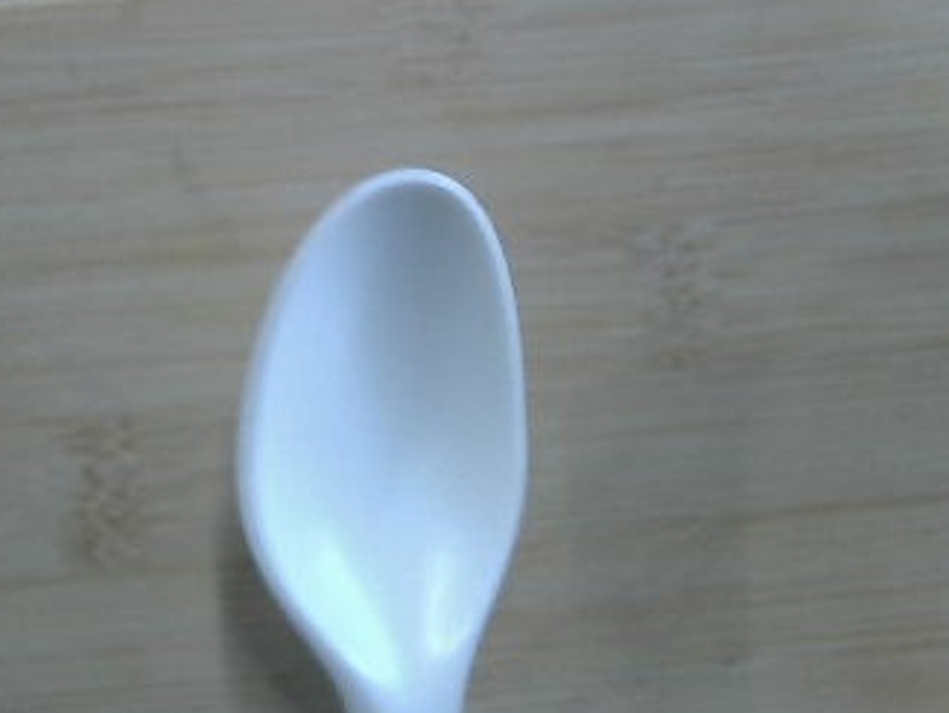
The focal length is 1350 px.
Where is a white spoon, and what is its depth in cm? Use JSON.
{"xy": [386, 390], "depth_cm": 16.0}
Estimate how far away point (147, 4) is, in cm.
16.8
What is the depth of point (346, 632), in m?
0.152
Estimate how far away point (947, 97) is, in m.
0.170
